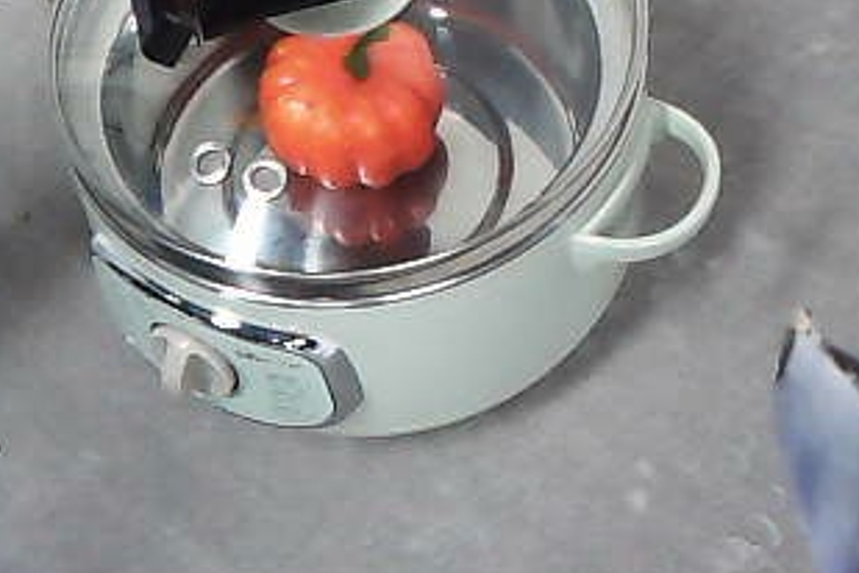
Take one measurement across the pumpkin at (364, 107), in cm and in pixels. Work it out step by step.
True span ≈ 7.9 cm
Opposite edges: (261, 121), (443, 98)
Span in the image = √((443 − 261)² + (121 − 98)²) = 183 px
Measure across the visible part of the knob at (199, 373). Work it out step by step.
True span ≈ 3.1 cm
Opposite edges: (163, 355), (235, 391)
Span in the image = √((235 − 163)² + (391 − 355)²) = 80 px
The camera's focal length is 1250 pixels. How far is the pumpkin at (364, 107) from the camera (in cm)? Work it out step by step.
Depth = focal length × true span ÷ span in the image = 1250 × 7.9 ÷ 183 = 54.0 cm
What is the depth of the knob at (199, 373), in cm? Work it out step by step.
Depth = focal length × true span ÷ span in the image = 1250 × 3.1 ÷ 80 = 48.4 cm
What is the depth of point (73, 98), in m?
0.51
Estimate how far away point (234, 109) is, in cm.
59.7
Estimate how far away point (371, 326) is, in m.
0.44
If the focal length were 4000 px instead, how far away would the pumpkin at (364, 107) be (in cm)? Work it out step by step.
Depth = focal length × true span ÷ span in the image = 4000 × 7.9 ÷ 183 = 172.7 cm
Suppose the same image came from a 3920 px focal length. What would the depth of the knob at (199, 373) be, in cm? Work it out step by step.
Depth = focal length × true span ÷ span in the image = 3920 × 3.1 ÷ 80 = 151.9 cm
